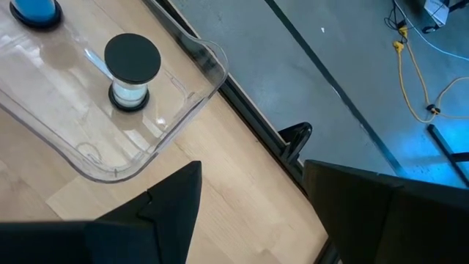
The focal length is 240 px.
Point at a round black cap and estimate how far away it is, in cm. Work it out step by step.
Location: (133, 58)
Edges: (105, 58), (160, 58)
Size in the image = 160 - 105 = 55 px
Real size: about 4.5 cm
Depth = focal length * real size / size in the image = 240 * 4.5 / 55 = 19.6 cm
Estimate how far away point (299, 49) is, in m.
1.675
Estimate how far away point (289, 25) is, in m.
1.689
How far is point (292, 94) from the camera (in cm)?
155.6
